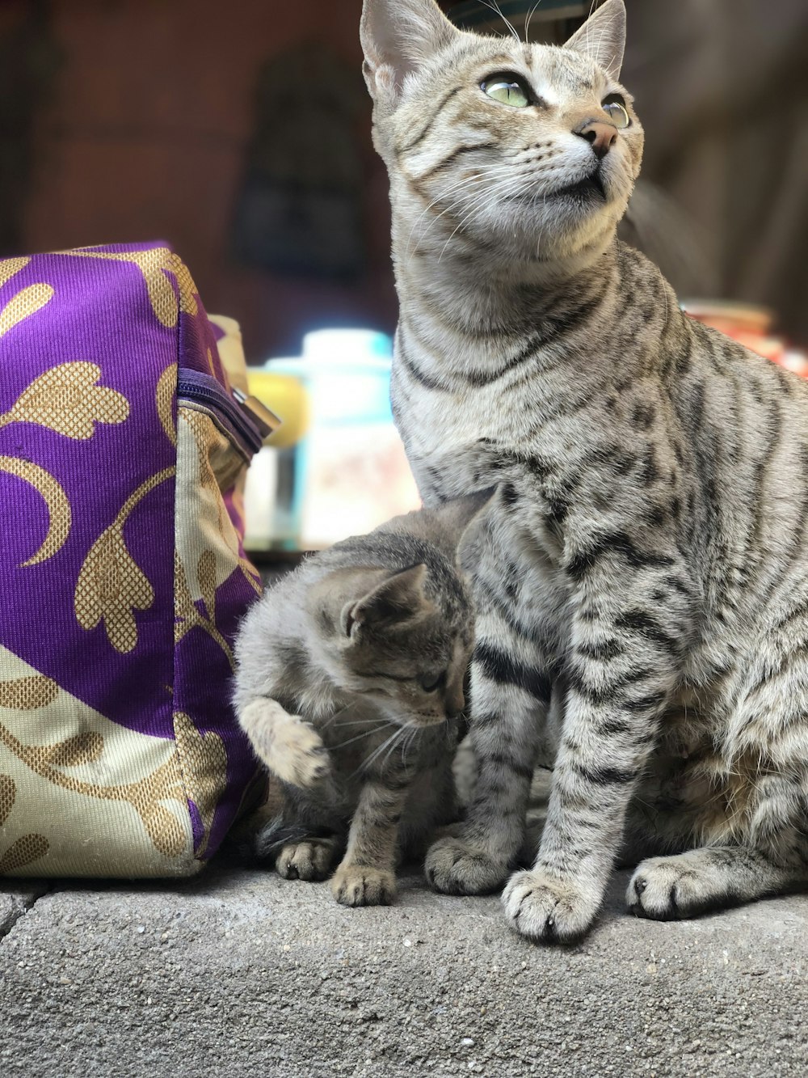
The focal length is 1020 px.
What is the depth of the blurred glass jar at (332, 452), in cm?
107.2
